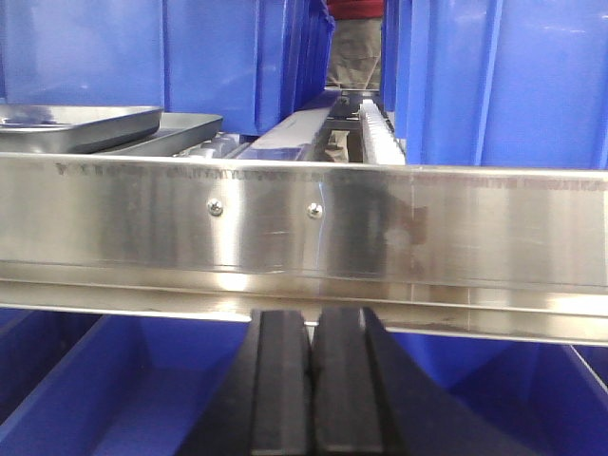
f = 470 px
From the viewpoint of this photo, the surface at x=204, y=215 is 26.0 cm away.
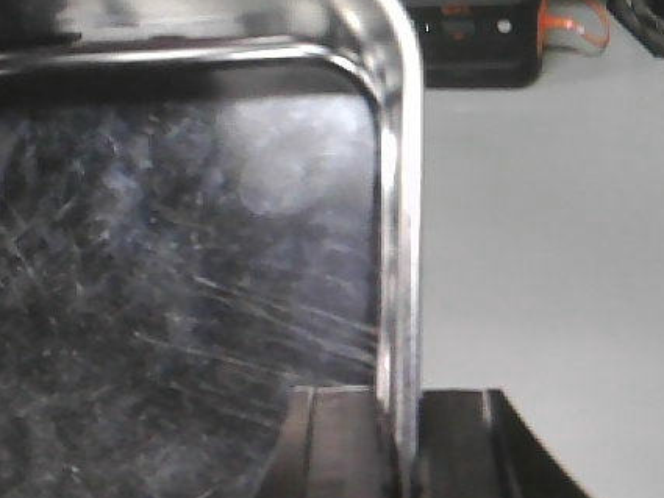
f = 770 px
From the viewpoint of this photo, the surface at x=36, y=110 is 18.4 cm away.
